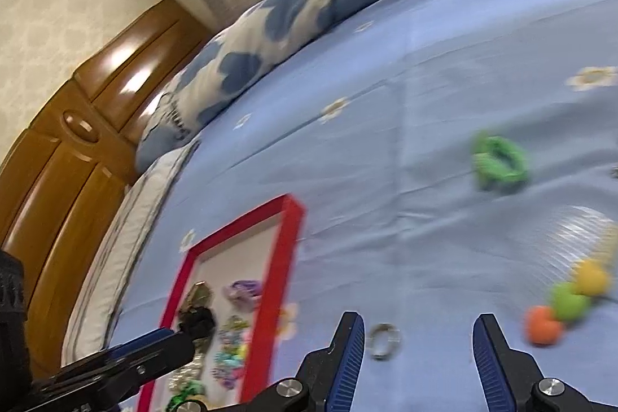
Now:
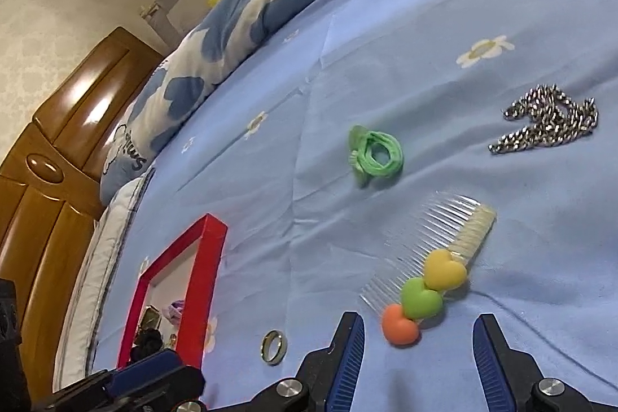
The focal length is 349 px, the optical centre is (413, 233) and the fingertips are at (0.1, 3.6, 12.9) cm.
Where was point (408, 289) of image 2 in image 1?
[559, 292]
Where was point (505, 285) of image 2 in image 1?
out of view
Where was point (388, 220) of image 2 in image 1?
[517, 226]
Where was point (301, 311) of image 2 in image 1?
[418, 307]
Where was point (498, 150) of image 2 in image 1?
out of view
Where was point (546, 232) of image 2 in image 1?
out of view
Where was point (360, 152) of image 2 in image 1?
[485, 155]
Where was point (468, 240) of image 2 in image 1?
[604, 253]
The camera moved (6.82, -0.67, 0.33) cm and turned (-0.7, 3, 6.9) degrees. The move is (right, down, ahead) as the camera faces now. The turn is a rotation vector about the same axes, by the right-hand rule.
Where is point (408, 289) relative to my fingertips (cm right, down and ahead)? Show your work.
In image 1: (559, 292)
Lens distortion: too large to triangulate
Depth ≈ 16.0 cm
Right of the camera = (x - centre x) · depth / focal length = (408 - 413) · 16.0 / 349 = -0.2 cm
Down from the camera = (y - centre y) · depth / focal length = (289 - 233) · 16.0 / 349 = 2.6 cm
Offset = (right, down, depth) - fingertips = (-0.2, 2.6, 16.0) - (0.1, 3.6, 12.9) = (-0.3, -1.0, 3.1) cm
Between the fingers? no
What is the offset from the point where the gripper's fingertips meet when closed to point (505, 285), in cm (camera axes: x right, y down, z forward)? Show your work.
In image 1: out of view, so can't triangulate
Depth ≈ 15.1 cm
Right of the camera ≈ 4.1 cm
Down from the camera ≈ 2.4 cm
Offset = (right, down, depth) - fingertips = (4.1, 2.4, 15.1) - (0.1, 3.6, 12.9) = (4.0, -1.2, 2.2) cm
Between the fingers? no
